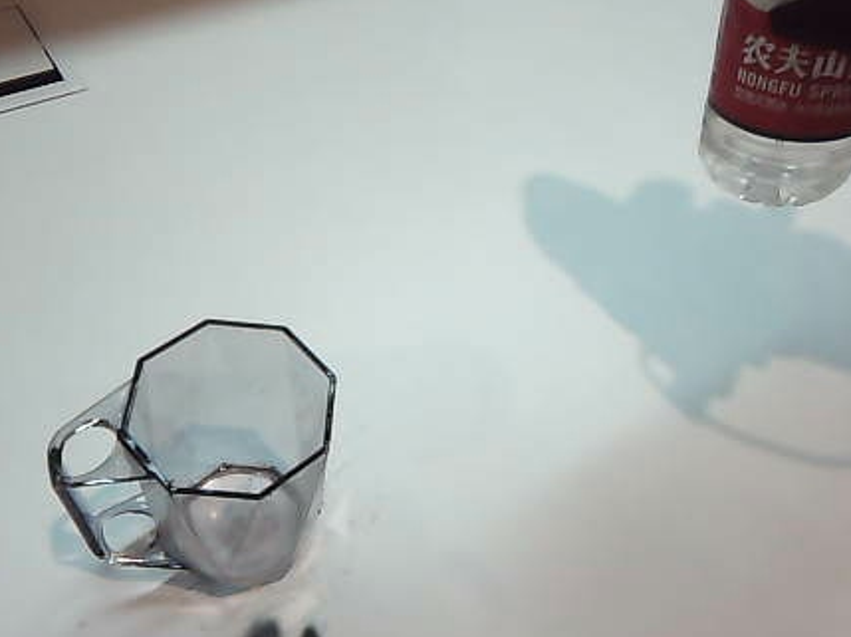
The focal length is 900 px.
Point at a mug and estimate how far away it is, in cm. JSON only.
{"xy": [233, 447], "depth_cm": 42.2}
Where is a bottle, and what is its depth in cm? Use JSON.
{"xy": [802, 40], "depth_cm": 32.4}
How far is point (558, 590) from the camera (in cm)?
41.0
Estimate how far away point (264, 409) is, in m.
0.40
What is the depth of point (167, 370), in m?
0.36
